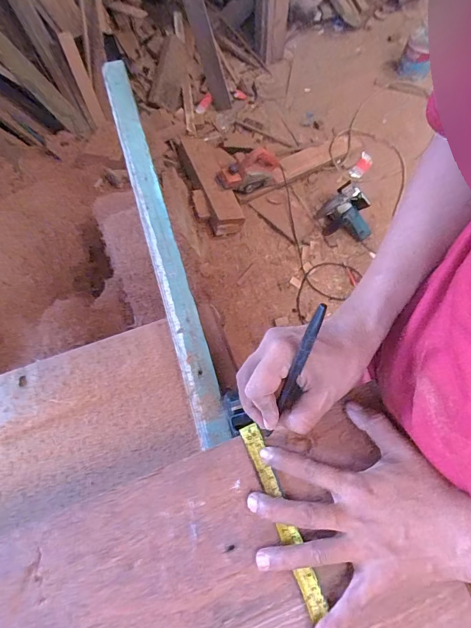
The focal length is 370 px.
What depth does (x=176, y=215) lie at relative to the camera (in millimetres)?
1451

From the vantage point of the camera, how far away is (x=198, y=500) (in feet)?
1.091

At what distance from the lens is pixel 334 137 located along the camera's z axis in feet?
6.804

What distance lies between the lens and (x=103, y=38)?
1.672 metres

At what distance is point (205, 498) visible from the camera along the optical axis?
33.3cm

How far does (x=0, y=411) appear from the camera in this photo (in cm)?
46.4

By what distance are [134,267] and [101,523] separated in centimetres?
47.3

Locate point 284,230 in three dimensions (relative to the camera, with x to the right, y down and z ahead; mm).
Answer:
(224, -377, 1684)

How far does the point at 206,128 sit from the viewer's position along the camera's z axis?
2.017 metres

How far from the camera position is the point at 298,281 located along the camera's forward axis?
1.587 metres

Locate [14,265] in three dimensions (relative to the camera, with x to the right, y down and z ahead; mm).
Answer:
(-446, -97, 758)

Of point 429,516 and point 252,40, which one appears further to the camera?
point 252,40

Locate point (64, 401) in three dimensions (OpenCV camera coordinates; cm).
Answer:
(-21.3, 10.9, 46.8)

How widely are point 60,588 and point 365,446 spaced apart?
0.286 meters

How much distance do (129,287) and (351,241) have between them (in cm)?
128.7

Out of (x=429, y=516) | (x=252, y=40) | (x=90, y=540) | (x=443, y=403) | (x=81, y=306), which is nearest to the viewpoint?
(x=443, y=403)

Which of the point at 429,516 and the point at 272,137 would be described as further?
the point at 272,137

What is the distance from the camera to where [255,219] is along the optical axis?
5.406 ft

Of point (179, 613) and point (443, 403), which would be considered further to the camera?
point (179, 613)

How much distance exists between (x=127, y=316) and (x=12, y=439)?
0.308 metres

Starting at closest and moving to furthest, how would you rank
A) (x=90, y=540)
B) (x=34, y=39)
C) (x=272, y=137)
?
(x=90, y=540)
(x=34, y=39)
(x=272, y=137)

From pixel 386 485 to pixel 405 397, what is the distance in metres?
0.075

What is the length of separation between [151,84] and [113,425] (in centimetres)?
199.6
